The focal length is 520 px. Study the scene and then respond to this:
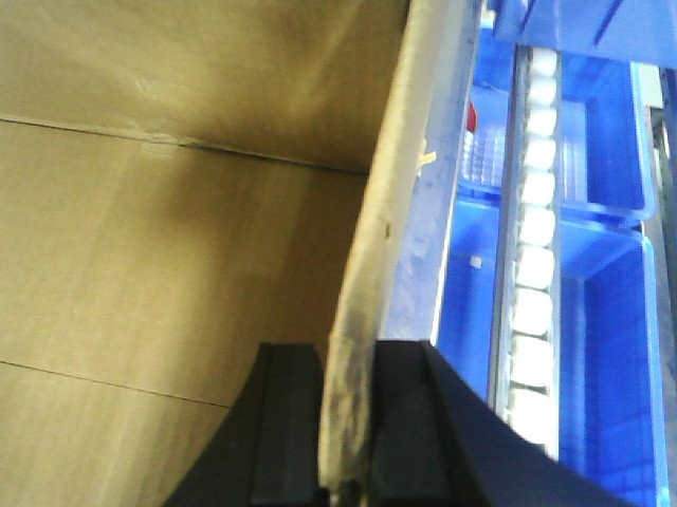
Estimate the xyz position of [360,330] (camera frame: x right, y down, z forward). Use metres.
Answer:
(0.004, 0.017, 0.095)

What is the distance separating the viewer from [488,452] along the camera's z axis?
7.2 cm

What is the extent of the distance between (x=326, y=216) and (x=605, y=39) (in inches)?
12.69

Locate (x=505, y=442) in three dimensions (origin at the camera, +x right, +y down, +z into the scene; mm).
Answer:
(24, 30, 76)

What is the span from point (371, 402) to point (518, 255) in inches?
12.81

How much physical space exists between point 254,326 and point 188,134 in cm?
12.5

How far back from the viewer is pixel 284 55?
22.9 centimetres

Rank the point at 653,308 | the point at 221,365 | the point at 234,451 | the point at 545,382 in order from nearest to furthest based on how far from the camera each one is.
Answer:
the point at 234,451 → the point at 221,365 → the point at 545,382 → the point at 653,308

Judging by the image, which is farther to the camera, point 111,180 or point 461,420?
point 111,180

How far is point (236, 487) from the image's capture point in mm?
71

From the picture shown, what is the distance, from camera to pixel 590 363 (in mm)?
868

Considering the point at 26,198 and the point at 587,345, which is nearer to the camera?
the point at 26,198

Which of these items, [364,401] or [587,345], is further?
[587,345]

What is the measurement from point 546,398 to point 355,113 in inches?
8.87

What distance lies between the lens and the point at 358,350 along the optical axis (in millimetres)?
94

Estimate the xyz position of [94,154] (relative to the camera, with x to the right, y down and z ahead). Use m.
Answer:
(-0.152, -0.052, 0.331)

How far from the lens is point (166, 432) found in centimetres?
26.9

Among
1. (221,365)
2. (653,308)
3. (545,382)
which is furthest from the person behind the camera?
(653,308)

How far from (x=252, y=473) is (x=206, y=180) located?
268 mm

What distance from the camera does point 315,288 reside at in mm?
297

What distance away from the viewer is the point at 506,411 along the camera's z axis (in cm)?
34.2

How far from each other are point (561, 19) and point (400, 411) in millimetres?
460

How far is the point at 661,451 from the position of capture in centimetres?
65.7
